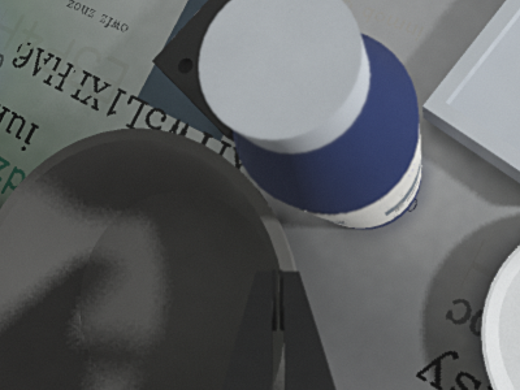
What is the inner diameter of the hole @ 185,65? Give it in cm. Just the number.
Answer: 0.6
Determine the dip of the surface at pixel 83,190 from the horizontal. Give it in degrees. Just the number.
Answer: 72
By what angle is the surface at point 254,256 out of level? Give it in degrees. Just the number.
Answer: 0
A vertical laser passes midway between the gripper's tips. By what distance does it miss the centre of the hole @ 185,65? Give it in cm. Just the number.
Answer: 9.2
